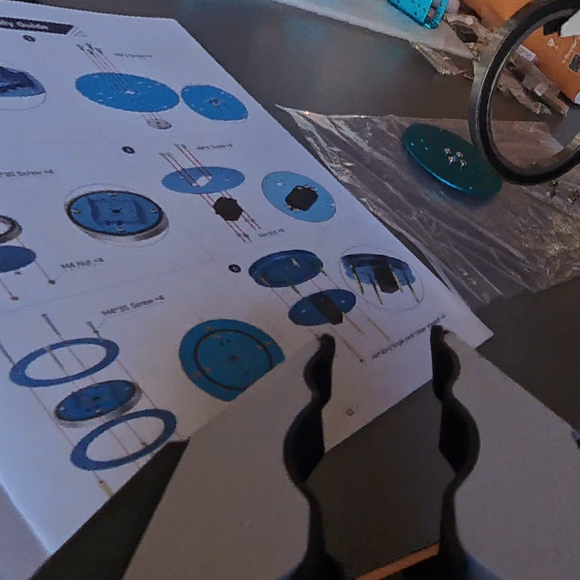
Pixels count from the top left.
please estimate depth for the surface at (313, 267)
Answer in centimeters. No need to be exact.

Close to 25 centimeters.

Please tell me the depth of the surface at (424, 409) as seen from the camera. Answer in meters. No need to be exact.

The depth is 0.21 meters.

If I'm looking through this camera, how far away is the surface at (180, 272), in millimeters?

224 millimeters.

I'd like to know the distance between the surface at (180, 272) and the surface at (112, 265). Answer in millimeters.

Looks like 25 millimeters.

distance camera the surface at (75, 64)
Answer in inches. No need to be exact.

About 12 inches.

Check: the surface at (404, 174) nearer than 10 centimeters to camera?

no

